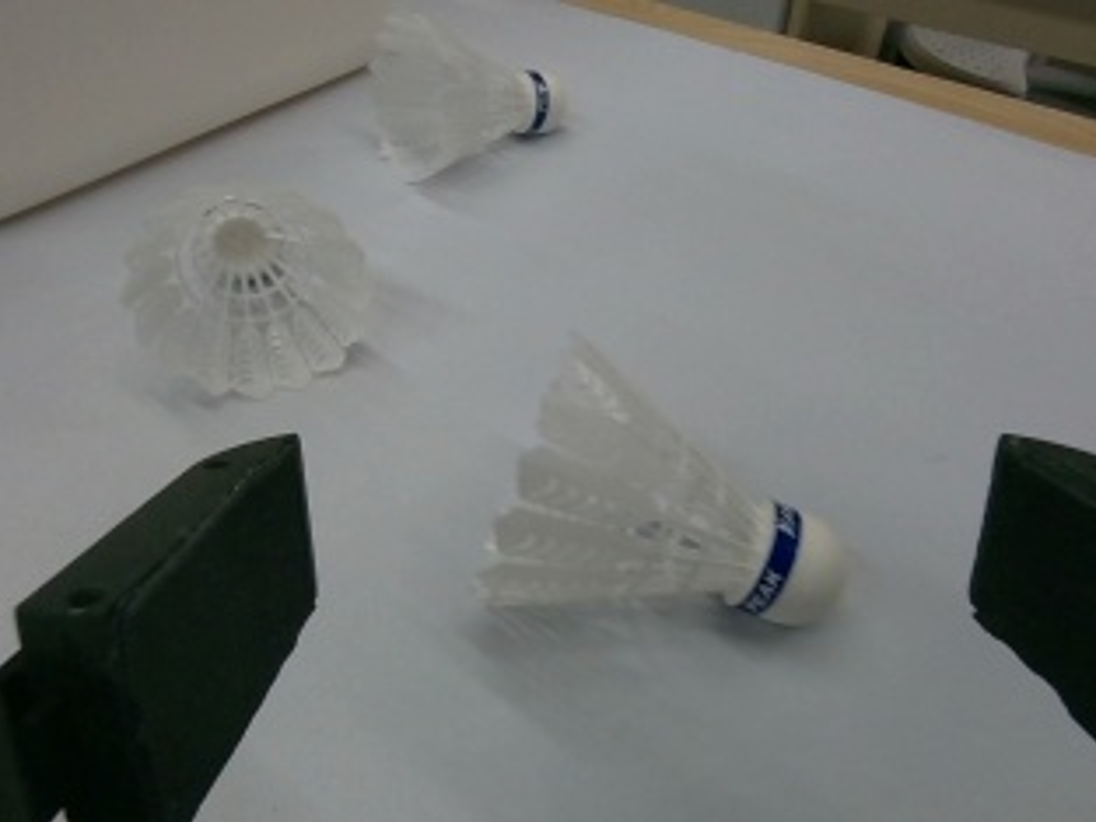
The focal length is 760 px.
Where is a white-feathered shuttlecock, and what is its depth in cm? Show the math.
Position in the image: (246, 295)
Edges: (240, 389), (253, 193)
Size in pixels = √((253 − 240)² + (389 − 193)²) = 196 px
Real size ≈ 5.8 cm
Depth = focal length × real size ÷ size in pixels = 760 × 5.8 ÷ 196 = 22.5 cm
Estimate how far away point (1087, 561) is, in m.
0.08
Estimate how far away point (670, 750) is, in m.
0.16
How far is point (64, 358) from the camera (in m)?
0.23
